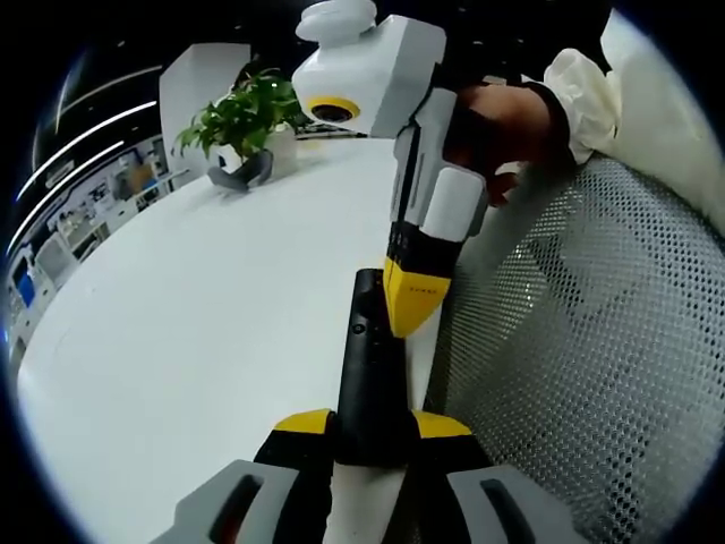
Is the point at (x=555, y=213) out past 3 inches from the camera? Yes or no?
Yes.
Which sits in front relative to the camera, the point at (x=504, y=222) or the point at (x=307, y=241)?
The point at (x=504, y=222).
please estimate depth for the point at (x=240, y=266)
9.5 inches.
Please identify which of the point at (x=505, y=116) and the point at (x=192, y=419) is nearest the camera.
The point at (x=505, y=116).
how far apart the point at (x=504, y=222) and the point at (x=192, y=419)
11.0 inches.
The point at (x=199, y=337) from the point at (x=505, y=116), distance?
10.5 inches.
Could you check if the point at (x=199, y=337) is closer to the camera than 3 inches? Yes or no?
No.
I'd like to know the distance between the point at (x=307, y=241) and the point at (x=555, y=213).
10.0 inches.
